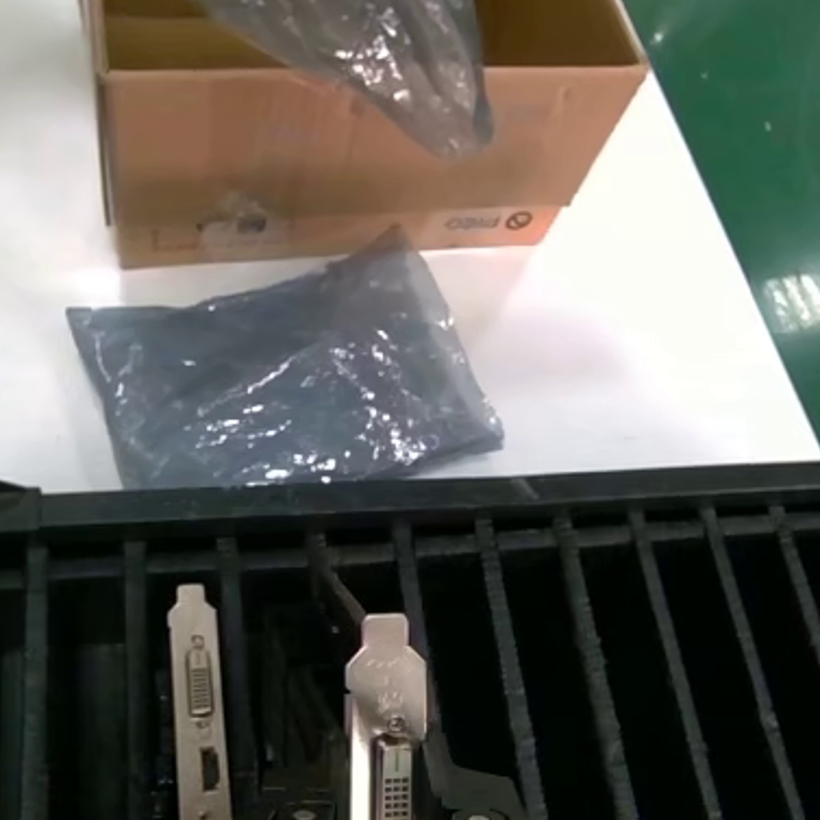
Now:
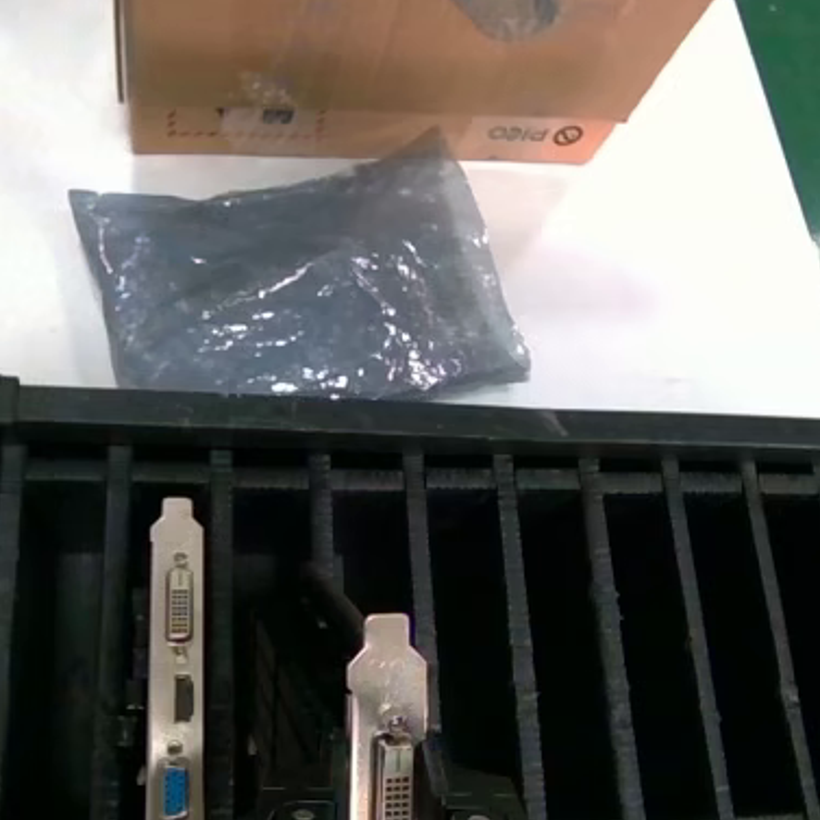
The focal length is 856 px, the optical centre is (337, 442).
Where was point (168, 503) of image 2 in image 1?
[182, 590]
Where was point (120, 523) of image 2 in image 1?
[139, 612]
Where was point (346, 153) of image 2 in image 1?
[317, 252]
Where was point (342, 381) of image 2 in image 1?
[331, 464]
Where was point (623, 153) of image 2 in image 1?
[570, 232]
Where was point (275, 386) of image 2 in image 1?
[269, 473]
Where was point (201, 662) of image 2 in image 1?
[223, 733]
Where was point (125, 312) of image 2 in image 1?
[125, 416]
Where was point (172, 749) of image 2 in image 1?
[202, 817]
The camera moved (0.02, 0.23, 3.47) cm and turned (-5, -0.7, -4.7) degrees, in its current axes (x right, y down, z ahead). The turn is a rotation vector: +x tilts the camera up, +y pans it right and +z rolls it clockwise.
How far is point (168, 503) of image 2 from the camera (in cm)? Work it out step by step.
In image 1: (182, 590)
Lens distortion: small
With the camera's turn undone = (182, 590) rotated by (5, 0.7, 4.7) degrees = (186, 501)
Disparity in x = 186 − 168 = 18 px
Pixels from centre = 186 − 337 = -151 px
Depth = (focal length × move right − pixels from centre × move ahead) / disparity = (856 × 0.02 − (-151) × 3.47) / 18 = (17.12 − (-523.97)) / 18 = 541.09 / 18 = 30.1 cm
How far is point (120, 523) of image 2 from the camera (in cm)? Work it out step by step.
In image 1: (139, 612)
Lens distortion: small
With the camera's turn undone = (139, 612) rotated by (5, 0.7, 4.7) degrees = (142, 519)
Disparity in x = 142 − 120 = 22 px
Pixels from centre = 142 − 337 = -195 px
Depth = (focal length × move right − pixels from centre × move ahead) / disparity = (856 × 0.02 − (-195) × 3.47) / 22 = (17.12 − (-676.65)) / 22 = 693.77 / 22 = 31.5 cm
